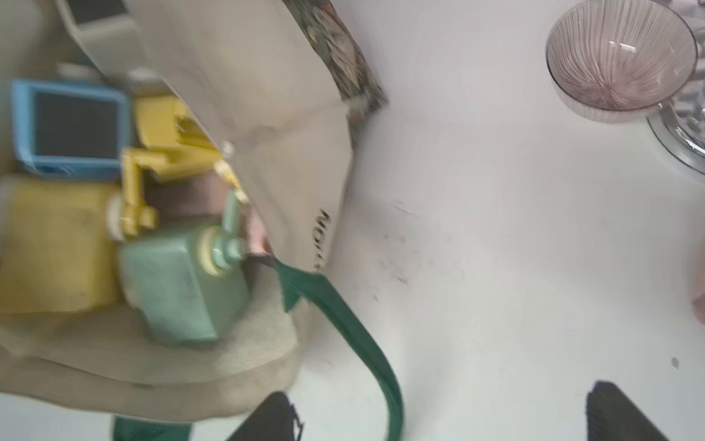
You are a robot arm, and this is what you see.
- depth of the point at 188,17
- Maybe 25.1 cm.
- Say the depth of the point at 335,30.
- The depth is 36.8 cm.
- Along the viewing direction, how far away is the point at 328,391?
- Roughly 33.0 cm from the viewpoint.
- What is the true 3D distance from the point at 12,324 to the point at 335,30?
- Approximately 31.9 cm.
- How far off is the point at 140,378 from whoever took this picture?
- 30.8 cm.
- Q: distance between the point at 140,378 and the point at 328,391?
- Roughly 13.4 cm in a straight line.
